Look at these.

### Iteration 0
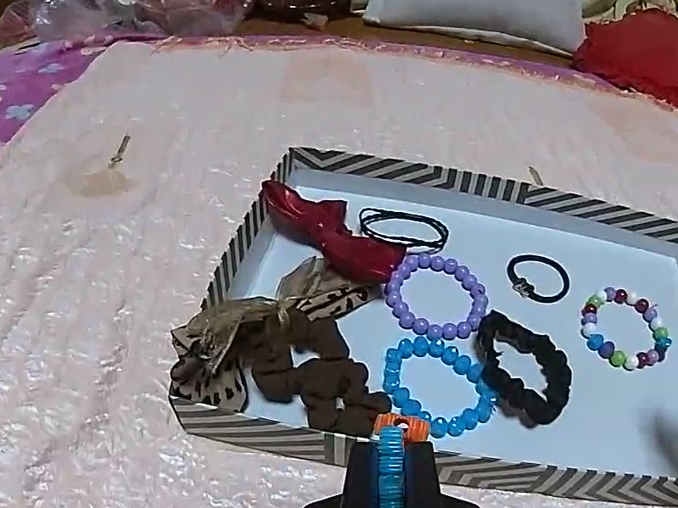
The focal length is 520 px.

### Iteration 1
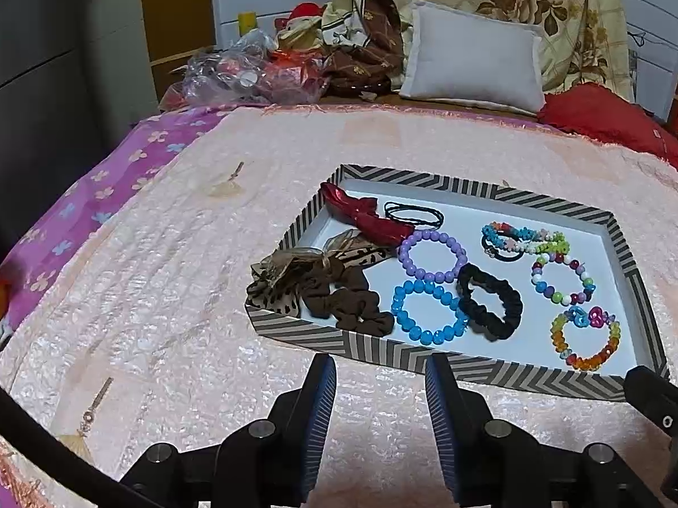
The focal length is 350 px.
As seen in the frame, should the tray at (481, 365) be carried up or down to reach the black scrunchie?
Up.
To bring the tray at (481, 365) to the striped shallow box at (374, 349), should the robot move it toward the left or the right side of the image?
Left.
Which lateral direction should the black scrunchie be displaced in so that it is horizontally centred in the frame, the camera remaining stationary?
Left.
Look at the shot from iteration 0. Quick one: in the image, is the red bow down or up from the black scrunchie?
Up.
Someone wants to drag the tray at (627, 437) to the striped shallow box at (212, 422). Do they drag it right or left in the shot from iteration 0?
Left.
